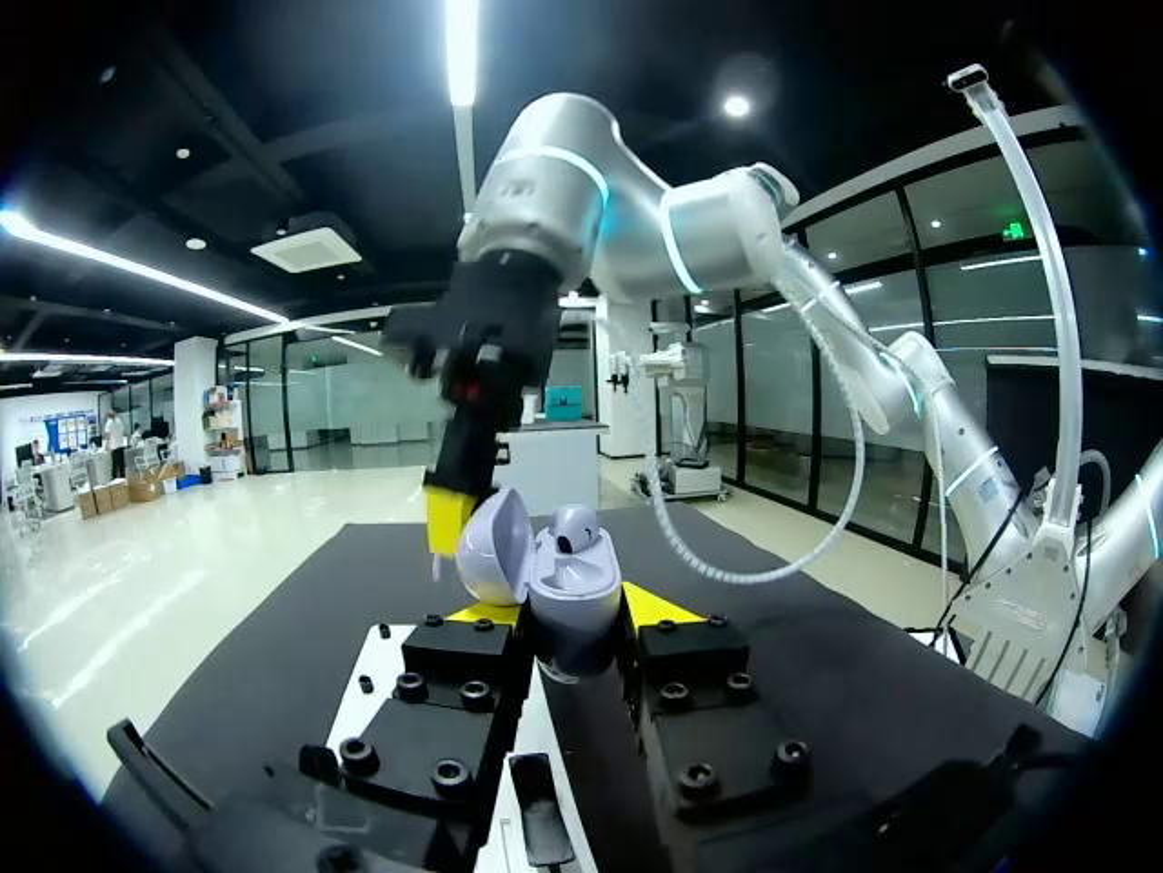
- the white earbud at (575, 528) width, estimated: 14 mm
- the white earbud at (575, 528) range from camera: 110 mm
